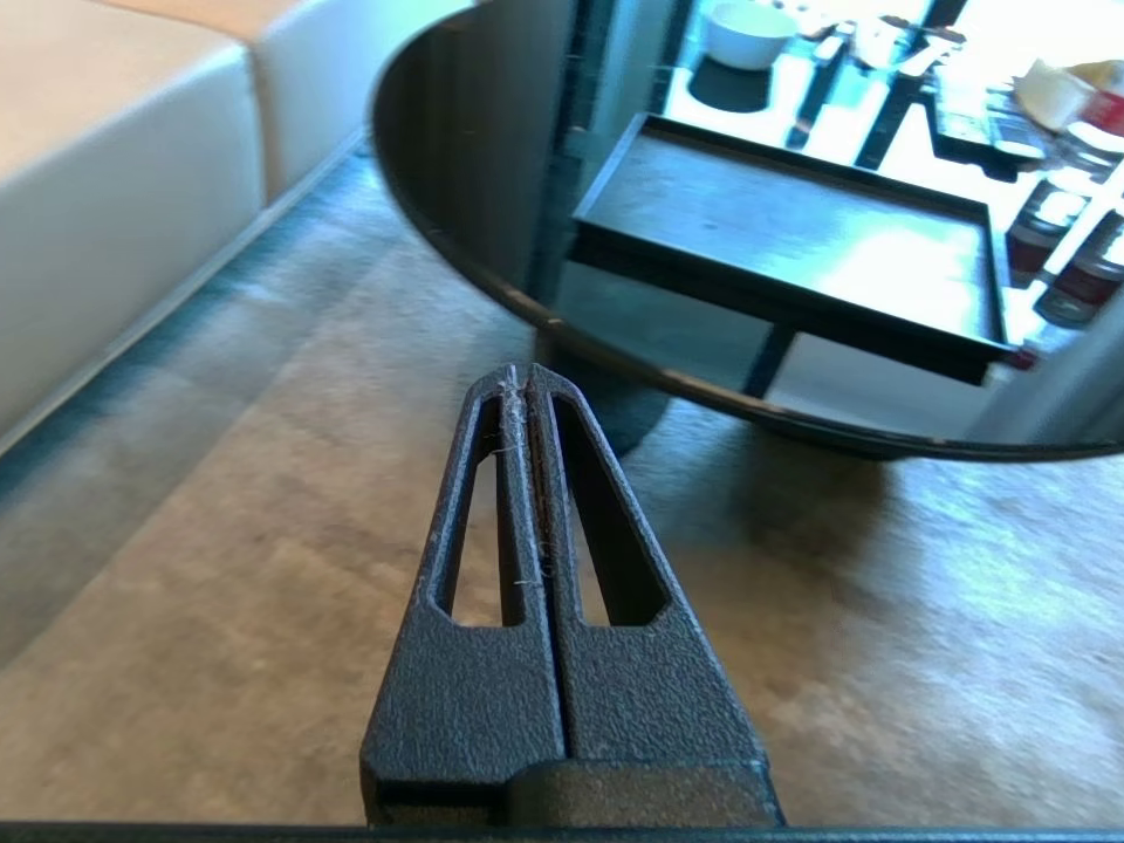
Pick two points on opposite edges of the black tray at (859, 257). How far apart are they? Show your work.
Physical size ≈ 36.6 cm
Edges: (595, 179), (1002, 300)
Size in the image = sqrt((1002 - 595)^2 + (300 - 179)^2) = 425 px
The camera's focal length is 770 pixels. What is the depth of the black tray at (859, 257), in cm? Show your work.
Depth = focal length * physical size / size in the image = 770 * 36.6 / 425 = 66.3 cm
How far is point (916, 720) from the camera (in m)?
0.87
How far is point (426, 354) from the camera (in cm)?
123.7
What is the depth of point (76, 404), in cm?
110.1
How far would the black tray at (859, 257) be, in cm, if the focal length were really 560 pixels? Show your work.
Depth = focal length * physical size / size in the image = 560 * 36.6 / 425 = 48.2 cm
